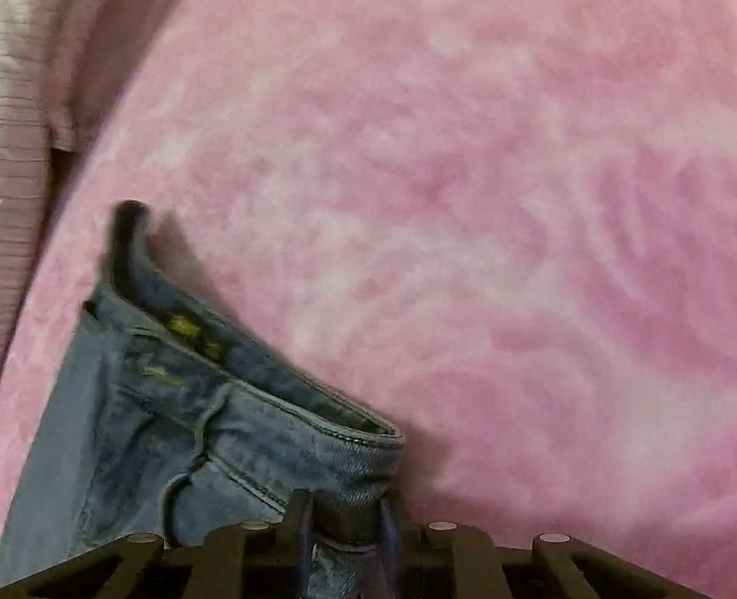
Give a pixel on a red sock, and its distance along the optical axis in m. I don't see a red sock.
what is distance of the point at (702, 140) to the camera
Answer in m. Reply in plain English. From the look of it, the point at (702, 140) is 0.153 metres from the camera.
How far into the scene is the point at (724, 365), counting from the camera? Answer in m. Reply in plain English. Measured from the camera, the point at (724, 365) is 0.129 metres away.
